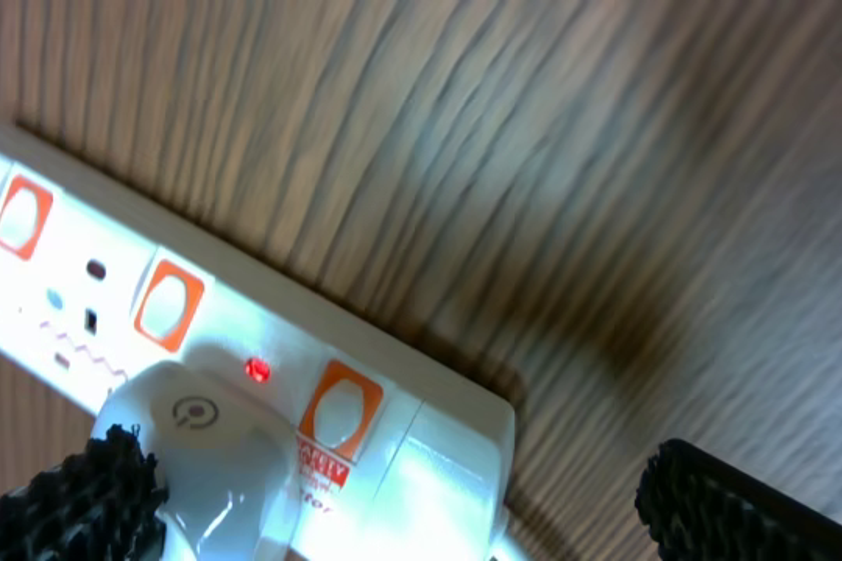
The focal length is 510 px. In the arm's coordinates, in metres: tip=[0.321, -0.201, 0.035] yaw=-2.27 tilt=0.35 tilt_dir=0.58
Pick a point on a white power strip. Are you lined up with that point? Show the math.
White power strip: pixel (83, 279)
Spot straight below the gripper: (449, 389)
Error right in the image: about -0.104 m
Error up in the image: about 0.017 m
Image right, in the arm's axes = (cos(yaw), sin(yaw)) = (cos(-2.27), sin(-2.27)) = (-0.644, -0.765)
Image up, in the arm's axes = (-sin(yaw), cos(yaw)) = (0.765, -0.644)
Move = error right * image right + error up * image up = -0.104 * (-0.644, -0.765) + 0.017 * (0.765, -0.644) = (0.080, 0.069) m
New position = tip + move = (0.321, -0.201) + (0.080, 0.069) = (0.401, -0.132) m
Length of the move = sqrt(0.080^2 + 0.069^2) = 0.106 m
Lined up (within 0.02 m)? 0.106 >= 0.02, so no
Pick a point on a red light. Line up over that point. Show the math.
Red light: pixel (256, 368)
Spot straight below the gripper: (449, 389)
Error right in the image: about -0.048 m
Error up in the image: about 0.001 m
Image right, in the arm's axes = (cos(yaw), sin(yaw)) = (cos(-2.27), sin(-2.27)) = (-0.644, -0.765)
Image up, in the arm's axes = (-sin(yaw), cos(yaw)) = (0.765, -0.644)
Move = error right * image right + error up * image up = -0.048 * (-0.644, -0.765) + 0.001 * (0.765, -0.644) = (0.032, 0.036) m
New position = tip + move = (0.321, -0.201) + (0.032, 0.036) = (0.353, -0.165) m
Length of the move = sqrt(0.032^2 + 0.036^2) = 0.048 m
Lined up before the move (within 0.02 m)? 0.048 >= 0.02, so no
